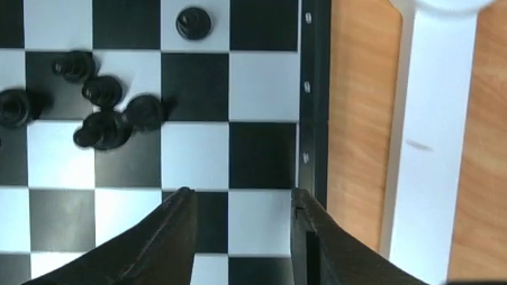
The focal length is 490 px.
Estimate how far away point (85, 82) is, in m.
0.20
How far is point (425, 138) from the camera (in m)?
0.23
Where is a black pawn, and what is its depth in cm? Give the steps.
Position in the image: (195, 23)
Opposite edges: (175, 23), (211, 23)
Size in the image = 211 - 175 = 36 px
True size ≈ 1.6 cm
Depth = focal length · true size / size in the image = 490 · 1.6 / 36 = 21.8 cm
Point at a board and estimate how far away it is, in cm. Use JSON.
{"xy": [23, 204], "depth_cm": 22.9}
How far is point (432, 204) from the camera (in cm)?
22.8
